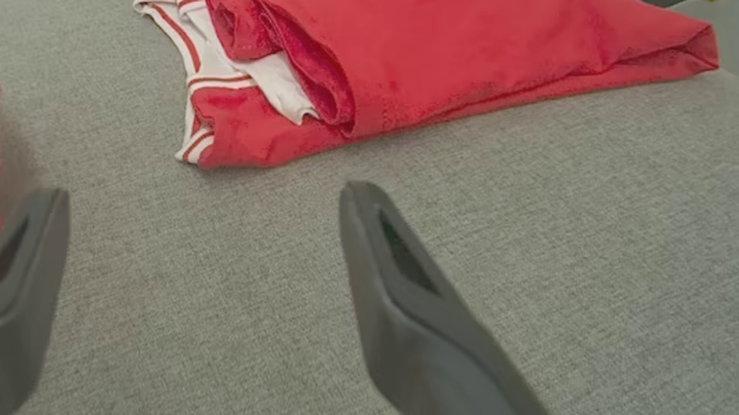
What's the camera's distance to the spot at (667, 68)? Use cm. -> 31.6
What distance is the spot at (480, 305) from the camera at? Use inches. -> 8.9
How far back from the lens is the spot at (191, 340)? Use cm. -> 20.8
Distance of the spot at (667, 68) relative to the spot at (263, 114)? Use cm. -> 17.6
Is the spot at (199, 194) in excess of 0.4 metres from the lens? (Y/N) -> N
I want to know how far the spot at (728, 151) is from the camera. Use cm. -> 28.6
